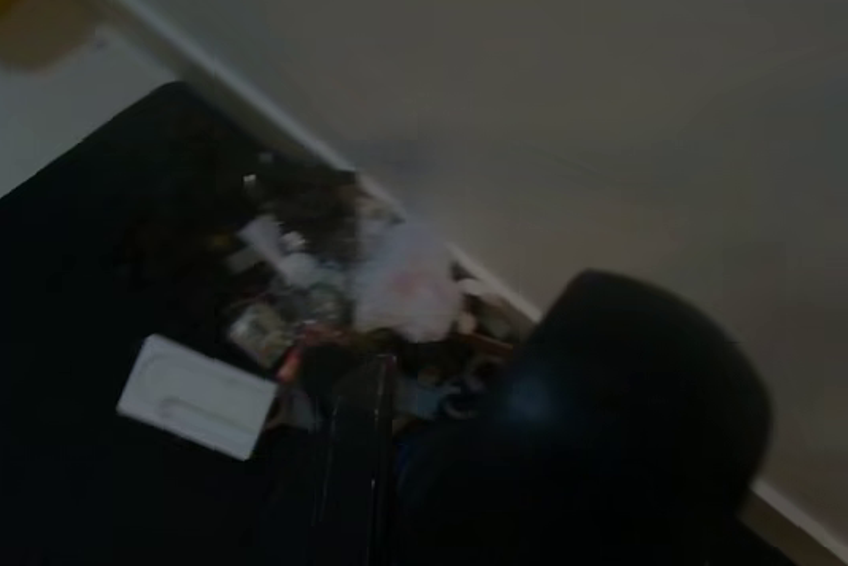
Operator: Can u tell how long the white card is
Reply in plain English.
Robot: I'd guess 15.9 cm.
Operator: The white card — depth? Reply in plain English.
Robot: Roughly 70.6 cm.
Operator: Is the width of the white card above 5 cm? Yes or no?
Robot: yes
